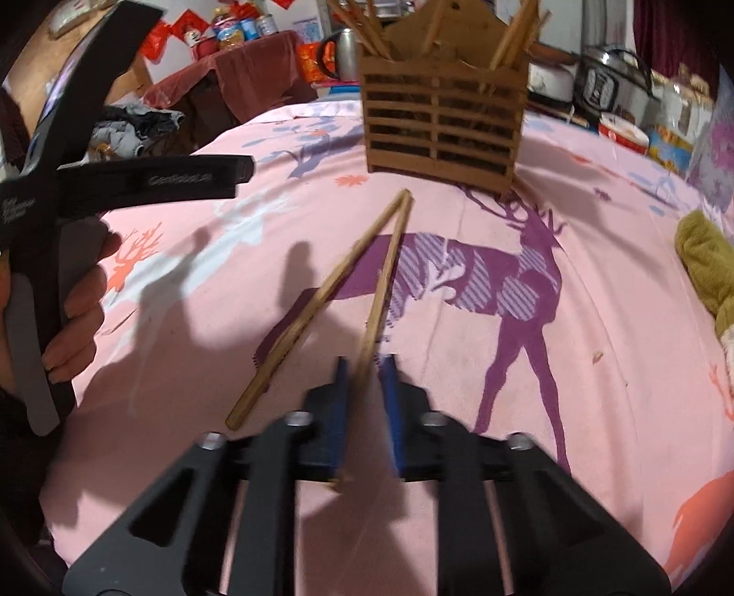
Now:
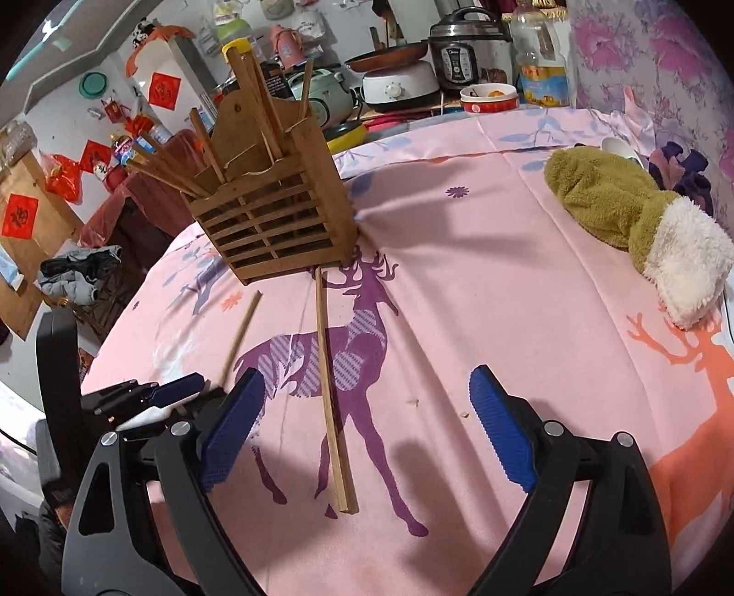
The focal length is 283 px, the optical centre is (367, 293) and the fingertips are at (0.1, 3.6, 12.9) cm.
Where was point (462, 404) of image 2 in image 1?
[625, 371]
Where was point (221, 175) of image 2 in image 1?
[429, 47]
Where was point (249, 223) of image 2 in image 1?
[428, 108]
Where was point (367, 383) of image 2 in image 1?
[542, 320]
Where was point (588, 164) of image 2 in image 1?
[714, 234]
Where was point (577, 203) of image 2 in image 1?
[698, 257]
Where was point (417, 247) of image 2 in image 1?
[575, 220]
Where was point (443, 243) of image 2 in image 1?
[597, 228]
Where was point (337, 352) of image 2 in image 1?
[508, 276]
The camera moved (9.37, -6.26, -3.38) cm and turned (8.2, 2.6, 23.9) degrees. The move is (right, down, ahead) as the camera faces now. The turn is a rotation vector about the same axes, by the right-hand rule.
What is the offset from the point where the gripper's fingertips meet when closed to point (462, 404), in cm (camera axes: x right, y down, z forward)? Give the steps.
Match in image 1: (625, 371)
Lens distortion: too large to triangulate
Estimated depth ≈ 14.2 cm
Right of the camera ≈ 5.2 cm
Down from the camera ≈ 6.1 cm
From the fingertips = (right, down, depth) − fingertips = (5.2, 6.1, 14.2) − (0.1, 3.6, 12.9) = (5.1, 2.5, 1.3) cm
Would the fingertips close on that exact spot? no
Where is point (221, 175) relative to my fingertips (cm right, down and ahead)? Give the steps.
Match in image 1: (429, 47)
Lens distortion: too large to triangulate
Estimated depth ≈ 21.3 cm
Right of the camera ≈ -13.1 cm
Down from the camera ≈ -10.6 cm
From the fingertips = (right, down, depth) − fingertips = (-13.1, -10.6, 21.3) − (0.1, 3.6, 12.9) = (-13.2, -14.2, 8.4) cm
Would the fingertips close on that exact spot? no
